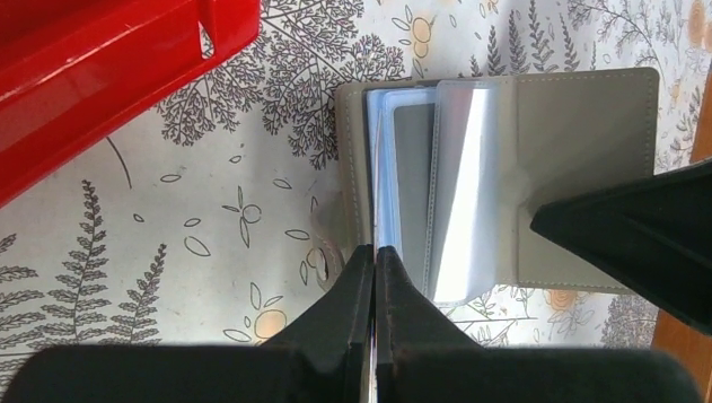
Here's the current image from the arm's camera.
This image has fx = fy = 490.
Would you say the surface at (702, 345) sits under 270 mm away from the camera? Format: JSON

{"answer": false}

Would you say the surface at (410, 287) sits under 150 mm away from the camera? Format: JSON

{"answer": true}

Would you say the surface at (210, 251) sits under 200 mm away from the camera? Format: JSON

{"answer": true}

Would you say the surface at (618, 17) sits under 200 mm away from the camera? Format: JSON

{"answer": false}

